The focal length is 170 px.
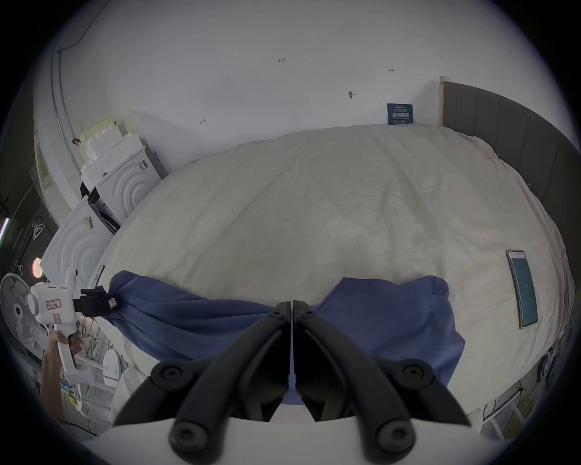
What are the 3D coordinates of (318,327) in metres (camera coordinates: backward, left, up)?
(-0.072, -0.013, -0.044)

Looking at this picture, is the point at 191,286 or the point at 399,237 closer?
the point at 399,237

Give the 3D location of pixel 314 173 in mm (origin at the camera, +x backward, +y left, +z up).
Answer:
(-464, -68, 166)

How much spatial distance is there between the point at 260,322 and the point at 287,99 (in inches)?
43.81

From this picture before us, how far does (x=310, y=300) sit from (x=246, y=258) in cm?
14.8

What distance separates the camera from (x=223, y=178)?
0.623 m

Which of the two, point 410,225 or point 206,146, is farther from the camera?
point 206,146

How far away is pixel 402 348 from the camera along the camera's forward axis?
0.421ft

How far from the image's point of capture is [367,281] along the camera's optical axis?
0.190 m

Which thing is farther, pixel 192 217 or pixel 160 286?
pixel 192 217

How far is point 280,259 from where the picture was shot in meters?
0.296

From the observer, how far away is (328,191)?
39.1 cm

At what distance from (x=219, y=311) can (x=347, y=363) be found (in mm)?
222

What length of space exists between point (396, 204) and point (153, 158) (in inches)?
70.52

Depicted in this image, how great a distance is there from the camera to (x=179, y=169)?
3.468 ft

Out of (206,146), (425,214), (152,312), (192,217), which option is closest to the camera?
(152,312)

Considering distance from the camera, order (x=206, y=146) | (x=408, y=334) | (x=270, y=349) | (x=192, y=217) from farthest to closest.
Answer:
1. (x=206, y=146)
2. (x=192, y=217)
3. (x=408, y=334)
4. (x=270, y=349)

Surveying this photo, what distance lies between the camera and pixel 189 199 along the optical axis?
1.913 ft

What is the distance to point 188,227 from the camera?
448 millimetres

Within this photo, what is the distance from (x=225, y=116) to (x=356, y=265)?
46.70 inches

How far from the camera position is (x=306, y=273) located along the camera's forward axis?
265 millimetres

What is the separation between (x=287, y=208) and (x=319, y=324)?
1.073ft

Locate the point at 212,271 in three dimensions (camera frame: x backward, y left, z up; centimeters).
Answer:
(-31.3, 15.4, -7.7)
